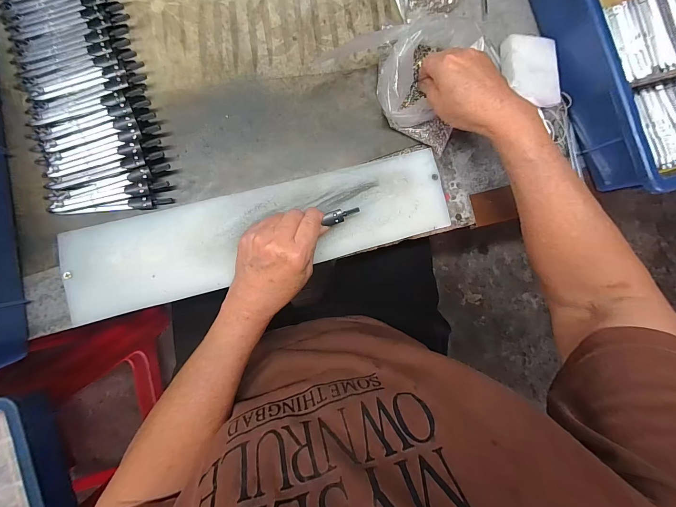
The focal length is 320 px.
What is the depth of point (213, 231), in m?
0.337
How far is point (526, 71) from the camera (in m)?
0.378
